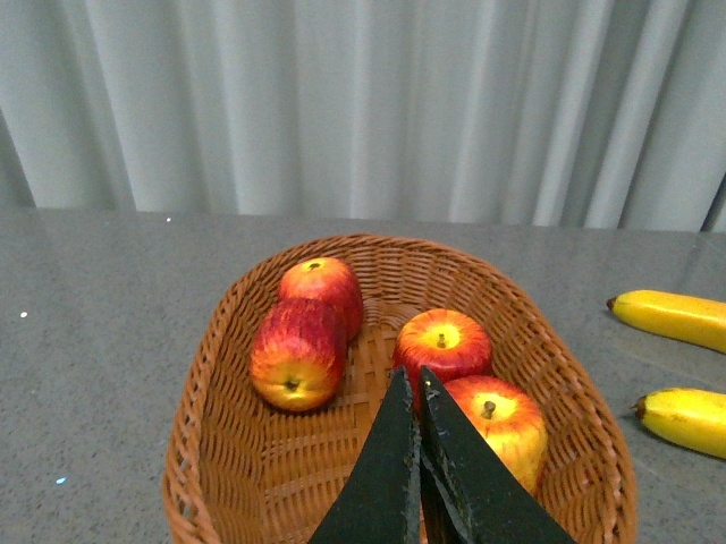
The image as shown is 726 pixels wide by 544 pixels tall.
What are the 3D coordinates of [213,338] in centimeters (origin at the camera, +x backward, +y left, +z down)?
(-30.1, 9.9, 4.0)

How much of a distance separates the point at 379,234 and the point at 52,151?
463mm

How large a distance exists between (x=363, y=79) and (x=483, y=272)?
1.003 ft

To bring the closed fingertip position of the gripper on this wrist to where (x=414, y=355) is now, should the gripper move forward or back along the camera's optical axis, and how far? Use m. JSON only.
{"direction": "forward", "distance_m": 0.185}

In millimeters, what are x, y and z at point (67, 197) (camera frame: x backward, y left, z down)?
(-655, 431, -118)

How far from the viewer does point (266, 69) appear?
0.564 metres

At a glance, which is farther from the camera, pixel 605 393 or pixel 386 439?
pixel 605 393

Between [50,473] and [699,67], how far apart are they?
750 mm

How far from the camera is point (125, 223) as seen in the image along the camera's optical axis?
628mm

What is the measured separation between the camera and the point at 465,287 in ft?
1.312

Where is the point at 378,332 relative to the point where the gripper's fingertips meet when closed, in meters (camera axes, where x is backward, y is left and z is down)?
(-0.295, -0.005, 0.026)

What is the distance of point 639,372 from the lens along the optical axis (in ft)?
1.250

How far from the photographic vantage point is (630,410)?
342 millimetres

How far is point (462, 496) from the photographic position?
0.063 meters

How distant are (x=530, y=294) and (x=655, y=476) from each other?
222 mm

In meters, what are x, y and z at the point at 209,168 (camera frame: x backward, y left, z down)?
(-0.650, 0.221, -0.159)

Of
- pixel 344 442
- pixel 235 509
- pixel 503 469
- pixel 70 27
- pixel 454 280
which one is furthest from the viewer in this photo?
pixel 70 27

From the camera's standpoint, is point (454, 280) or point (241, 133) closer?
point (454, 280)

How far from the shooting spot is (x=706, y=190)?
596 millimetres

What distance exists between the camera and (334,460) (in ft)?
0.932

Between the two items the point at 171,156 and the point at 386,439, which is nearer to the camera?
the point at 386,439

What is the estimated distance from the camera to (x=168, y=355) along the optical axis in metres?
0.386

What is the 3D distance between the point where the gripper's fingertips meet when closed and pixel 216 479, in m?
0.172

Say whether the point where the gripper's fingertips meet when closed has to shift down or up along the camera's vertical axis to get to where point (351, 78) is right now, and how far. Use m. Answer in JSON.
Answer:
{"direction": "up", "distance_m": 0.269}

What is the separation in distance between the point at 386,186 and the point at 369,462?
0.587 m

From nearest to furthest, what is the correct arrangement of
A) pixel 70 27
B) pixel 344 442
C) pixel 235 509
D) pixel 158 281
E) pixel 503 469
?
pixel 503 469, pixel 235 509, pixel 344 442, pixel 158 281, pixel 70 27

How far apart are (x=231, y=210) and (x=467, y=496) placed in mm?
654
